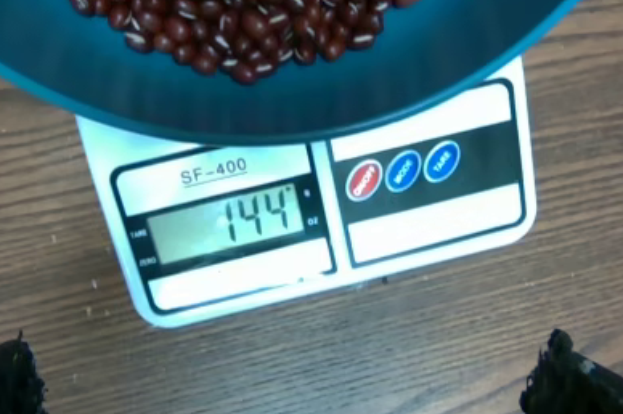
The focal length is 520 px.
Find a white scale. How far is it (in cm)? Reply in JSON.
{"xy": [252, 227], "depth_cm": 18.4}
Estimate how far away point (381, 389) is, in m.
0.213
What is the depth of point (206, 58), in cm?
14.5
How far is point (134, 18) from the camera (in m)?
0.144
